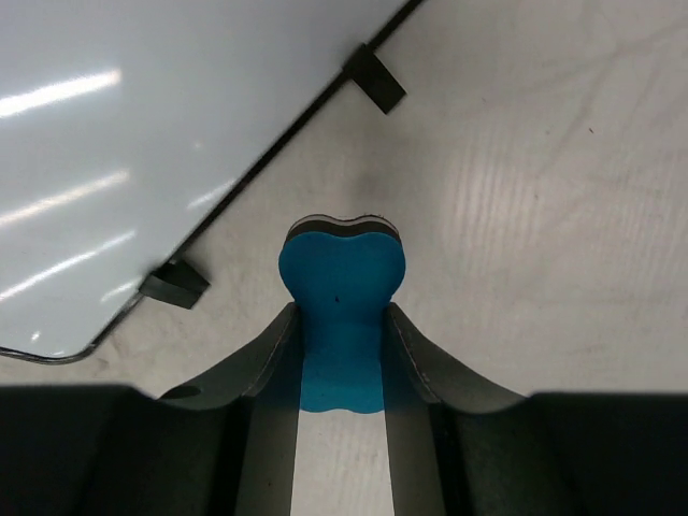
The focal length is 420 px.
Tell me: pixel (380, 341) or pixel (606, 25), which is nearer the camera? Return JSON. -> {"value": "pixel (380, 341)"}
How far is pixel (563, 67) from me, looking through this camera, in cm? Return JSON. -> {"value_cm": 20}
How far apart, point to point, are pixel (643, 109) and pixel (543, 118), in cm? Return JSON. -> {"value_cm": 4}
How far off is pixel (116, 26) from whoever took this picture, in cm? Return JSON. -> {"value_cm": 18}
Estimate depth: pixel (643, 109). In cm, please. Return JSON. -> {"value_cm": 20}
depth from camera for pixel (543, 118)
In cm, please. Return JSON. -> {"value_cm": 21}
Tell me the distance between the camera and pixel (472, 126). In cm, please. Return JSON. -> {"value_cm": 21}
